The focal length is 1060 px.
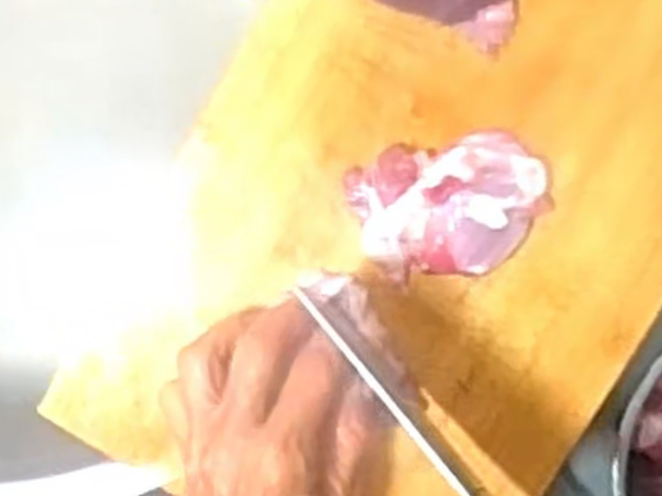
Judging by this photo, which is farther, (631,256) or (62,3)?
(62,3)

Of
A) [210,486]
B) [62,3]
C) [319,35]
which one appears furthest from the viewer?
[62,3]

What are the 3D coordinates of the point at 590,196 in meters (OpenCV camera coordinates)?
(0.118, -0.024, 0.494)

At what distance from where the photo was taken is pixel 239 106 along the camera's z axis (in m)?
0.497

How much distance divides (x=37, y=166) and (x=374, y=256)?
24.7 centimetres

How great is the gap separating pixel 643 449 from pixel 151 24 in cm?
37.6

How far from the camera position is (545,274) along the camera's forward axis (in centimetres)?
49.6

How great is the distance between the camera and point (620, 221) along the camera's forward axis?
1.619ft

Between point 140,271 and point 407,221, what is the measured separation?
22.3cm

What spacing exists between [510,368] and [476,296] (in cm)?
3.6

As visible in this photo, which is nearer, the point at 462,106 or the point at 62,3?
the point at 462,106

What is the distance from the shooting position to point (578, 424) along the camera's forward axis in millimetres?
498

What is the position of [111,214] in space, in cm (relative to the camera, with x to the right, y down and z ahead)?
(-13.4, -2.0, 64.0)

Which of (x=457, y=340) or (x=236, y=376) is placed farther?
(x=457, y=340)

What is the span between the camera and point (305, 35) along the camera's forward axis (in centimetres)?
49.1

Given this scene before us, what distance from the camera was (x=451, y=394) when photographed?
0.500 meters

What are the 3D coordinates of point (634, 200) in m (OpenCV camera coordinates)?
(0.138, -0.022, 0.493)

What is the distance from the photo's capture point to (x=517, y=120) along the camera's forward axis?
492 millimetres

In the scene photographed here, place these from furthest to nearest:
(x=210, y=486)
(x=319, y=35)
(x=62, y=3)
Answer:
(x=62, y=3), (x=319, y=35), (x=210, y=486)

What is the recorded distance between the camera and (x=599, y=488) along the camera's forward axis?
2.033ft

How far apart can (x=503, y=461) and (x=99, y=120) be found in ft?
1.013

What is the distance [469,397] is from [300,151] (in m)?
0.139

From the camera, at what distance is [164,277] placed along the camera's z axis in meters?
0.643
